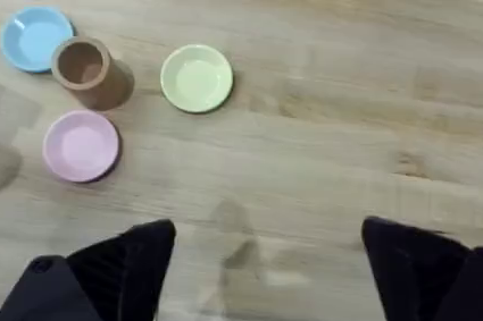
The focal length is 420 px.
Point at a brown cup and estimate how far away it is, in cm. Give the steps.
Pixel: (107, 92)
Edges: (72, 93), (110, 55)
Size in the image = sqrt((110 - 72)^2 + (93 - 55)^2) = 54 px
Real size ≈ 5.3 cm
Distance from the camera = focal length * real size / size in the image = 420 * 5.3 / 54 = 41.2 cm
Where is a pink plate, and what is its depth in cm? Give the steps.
Pixel: (82, 137)
Edges: (43, 146), (118, 146)
Size in the image = 118 - 43 = 75 px
Real size ≈ 8.0 cm
Distance from the camera = focal length * real size / size in the image = 420 * 8.0 / 75 = 44.8 cm
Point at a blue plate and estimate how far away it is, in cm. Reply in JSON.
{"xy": [36, 30], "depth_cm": 47.1}
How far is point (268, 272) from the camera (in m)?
0.440
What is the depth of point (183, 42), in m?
0.478
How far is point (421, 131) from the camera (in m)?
0.469
